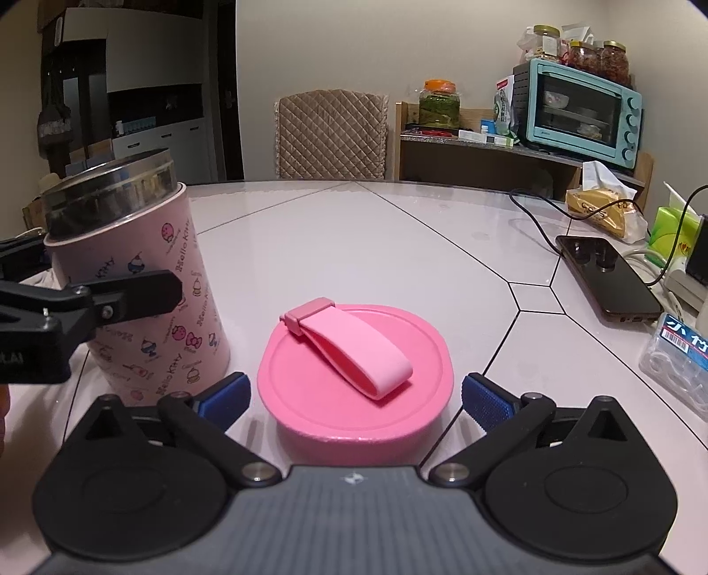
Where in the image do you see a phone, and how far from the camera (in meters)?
(602, 279), 0.251 meters

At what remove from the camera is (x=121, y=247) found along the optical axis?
0.110 meters

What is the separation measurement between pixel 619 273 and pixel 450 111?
37.62 inches

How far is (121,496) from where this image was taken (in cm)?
3.8

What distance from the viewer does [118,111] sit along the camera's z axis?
1672 mm

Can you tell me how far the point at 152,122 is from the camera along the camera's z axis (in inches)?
84.50

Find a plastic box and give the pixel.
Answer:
(677, 358)

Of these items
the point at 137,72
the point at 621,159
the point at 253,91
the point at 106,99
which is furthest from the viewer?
the point at 137,72

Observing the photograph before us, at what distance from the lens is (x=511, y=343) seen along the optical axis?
0.207 m

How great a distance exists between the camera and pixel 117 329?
12.3 cm

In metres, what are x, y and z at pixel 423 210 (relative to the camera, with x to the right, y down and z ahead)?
(0.093, -0.121, 0.433)

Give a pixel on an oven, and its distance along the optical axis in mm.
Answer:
(580,111), 758 mm

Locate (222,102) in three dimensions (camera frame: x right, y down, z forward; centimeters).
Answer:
(-129.1, -190.9, 261.1)

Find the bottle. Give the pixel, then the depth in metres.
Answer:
[133, 230], 0.112 metres

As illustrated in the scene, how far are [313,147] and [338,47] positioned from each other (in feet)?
1.494

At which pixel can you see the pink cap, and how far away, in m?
[354,354], 0.135 m

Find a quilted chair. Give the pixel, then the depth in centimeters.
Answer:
(332, 133), 110.0 centimeters

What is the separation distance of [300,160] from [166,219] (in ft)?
3.762

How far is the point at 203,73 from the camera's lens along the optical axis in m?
2.328

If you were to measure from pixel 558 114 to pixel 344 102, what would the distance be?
749 mm

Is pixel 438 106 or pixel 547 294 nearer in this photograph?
pixel 547 294

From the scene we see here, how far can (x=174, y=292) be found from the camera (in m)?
0.130

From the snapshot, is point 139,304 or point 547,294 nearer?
point 139,304
